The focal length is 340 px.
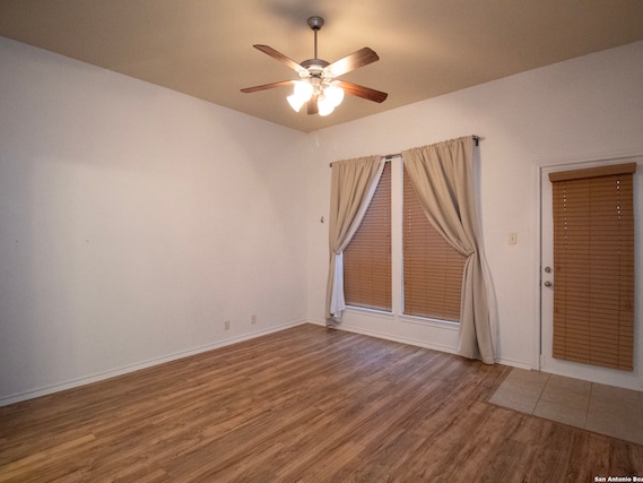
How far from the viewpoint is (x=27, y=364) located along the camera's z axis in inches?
123

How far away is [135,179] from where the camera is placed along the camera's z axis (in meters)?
3.78

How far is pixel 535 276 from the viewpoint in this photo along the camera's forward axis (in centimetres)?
356

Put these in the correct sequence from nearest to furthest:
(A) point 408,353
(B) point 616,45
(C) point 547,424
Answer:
(C) point 547,424, (B) point 616,45, (A) point 408,353

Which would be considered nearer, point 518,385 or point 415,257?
point 518,385

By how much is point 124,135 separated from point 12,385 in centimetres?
253

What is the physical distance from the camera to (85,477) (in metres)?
2.10

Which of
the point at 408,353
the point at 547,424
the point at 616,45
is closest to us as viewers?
the point at 547,424

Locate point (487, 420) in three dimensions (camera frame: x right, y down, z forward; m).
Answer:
(1.30, 1.39, 2.65)

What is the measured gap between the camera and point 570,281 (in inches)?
133

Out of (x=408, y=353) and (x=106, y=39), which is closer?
(x=106, y=39)

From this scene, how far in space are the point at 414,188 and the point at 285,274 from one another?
2330 mm

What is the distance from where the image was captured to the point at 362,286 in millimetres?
5119

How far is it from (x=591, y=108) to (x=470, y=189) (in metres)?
1.30

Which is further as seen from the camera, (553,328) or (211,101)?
(211,101)

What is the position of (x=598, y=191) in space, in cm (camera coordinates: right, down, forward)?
(264, -47, 320)

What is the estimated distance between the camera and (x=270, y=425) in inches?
104

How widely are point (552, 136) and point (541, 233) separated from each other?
993mm

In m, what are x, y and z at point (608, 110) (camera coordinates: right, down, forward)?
(2.69, -1.23, 3.15)

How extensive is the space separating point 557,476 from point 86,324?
4028 millimetres

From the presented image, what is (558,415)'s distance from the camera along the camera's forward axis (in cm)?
269

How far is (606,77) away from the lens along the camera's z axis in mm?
3149

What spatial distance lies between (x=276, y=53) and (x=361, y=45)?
3.56 ft
